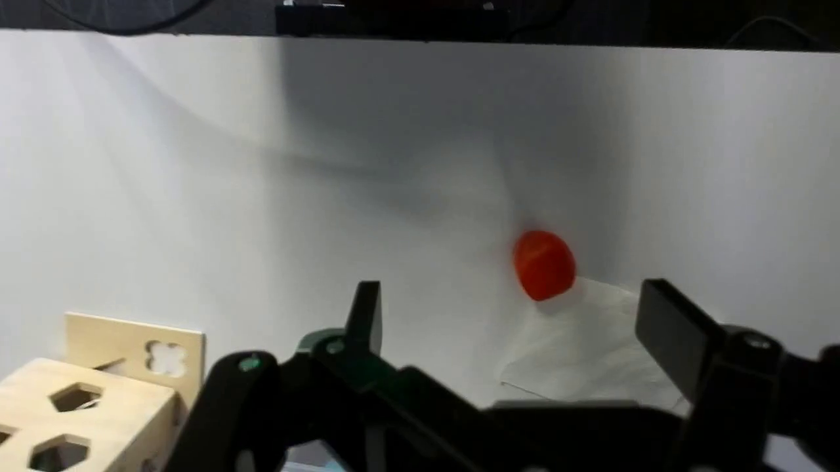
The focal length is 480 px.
the red toy at <544, 265> width (real): 4.9 centimeters
the red toy at <544, 265> depth from viewpoint: 39.8 centimeters
